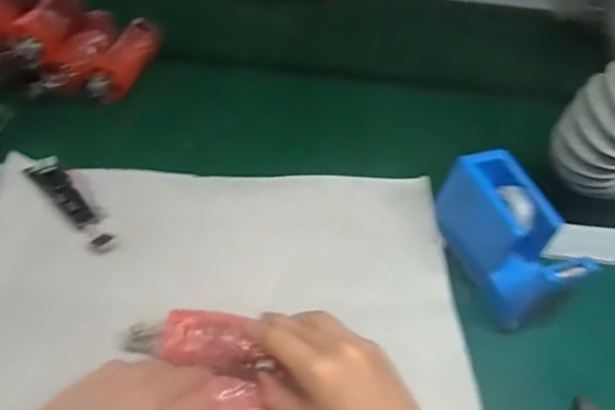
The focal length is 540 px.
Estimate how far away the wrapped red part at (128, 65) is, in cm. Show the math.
Opposite edges: (153, 24), (96, 98)
Actual size ~ 10.4 cm
Apparent size = sqrt((153 - 96)**2 + (98 - 24)**2) = 93 px
Distance = focal length * actual size / apparent size = 540 * 10.4 / 93 = 60.4 cm
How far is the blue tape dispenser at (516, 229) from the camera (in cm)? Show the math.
Opposite edges: (452, 165), (555, 302)
Actual size ~ 13.9 cm
Apparent size = sqrt((555 - 452)**2 + (302 - 165)**2) = 171 px
Distance = focal length * actual size / apparent size = 540 * 13.9 / 171 = 43.9 cm
